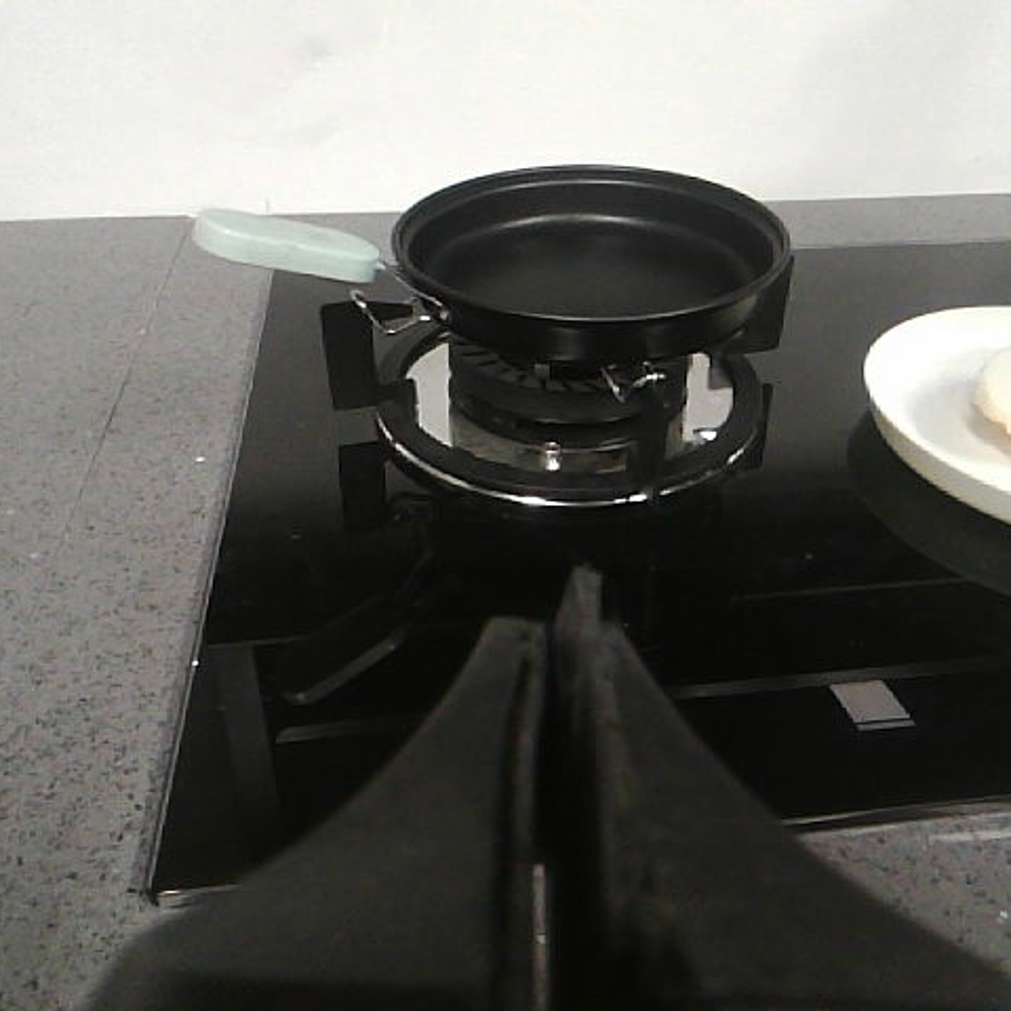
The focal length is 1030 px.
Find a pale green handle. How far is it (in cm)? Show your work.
Position in the image: (279, 243)
Edge pixels: (195, 229), (380, 262)
Span in the image = sqrt((380 - 195)**2 + (262 - 229)**2) = 188 px
Real span ~ 5.6 cm
Distance = focal length * real span / span in the image = 1030 * 5.6 / 188 = 30.7 cm
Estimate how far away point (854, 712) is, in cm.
32.9
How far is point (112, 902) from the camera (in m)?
0.27
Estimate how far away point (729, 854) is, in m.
0.07
